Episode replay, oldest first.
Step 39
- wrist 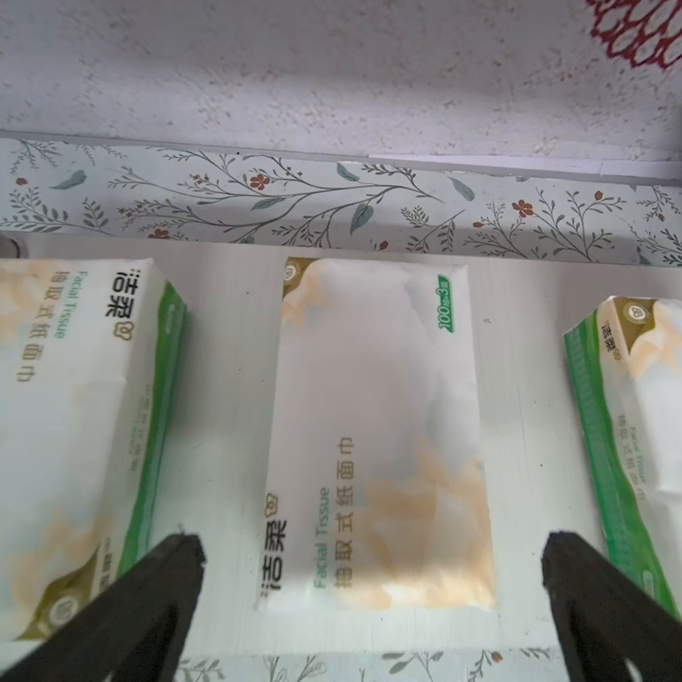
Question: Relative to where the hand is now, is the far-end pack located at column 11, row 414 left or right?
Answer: That's left.

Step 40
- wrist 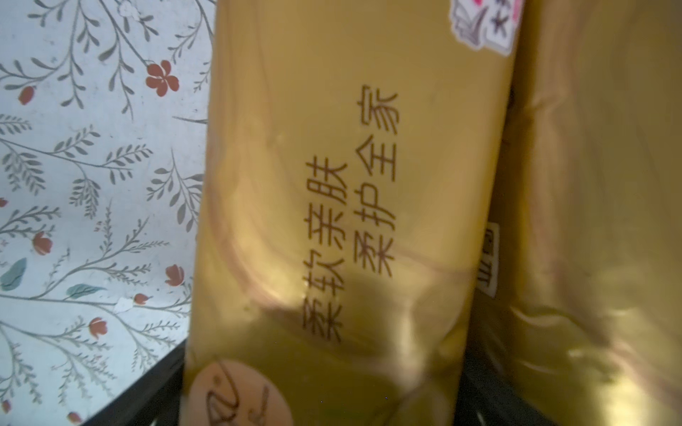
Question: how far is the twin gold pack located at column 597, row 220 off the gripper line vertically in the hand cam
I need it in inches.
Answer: Just 2.4 inches up.

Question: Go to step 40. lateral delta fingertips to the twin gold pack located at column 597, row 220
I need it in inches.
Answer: 2.6 inches to the right to line up with the twin gold pack located at column 597, row 220.

